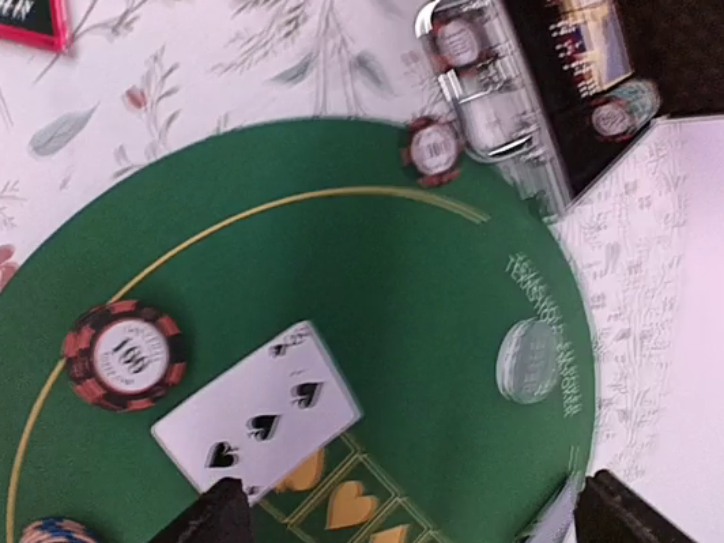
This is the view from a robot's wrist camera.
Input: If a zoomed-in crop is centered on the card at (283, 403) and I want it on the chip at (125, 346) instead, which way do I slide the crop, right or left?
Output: Left
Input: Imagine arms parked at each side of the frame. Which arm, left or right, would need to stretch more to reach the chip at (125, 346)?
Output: Right
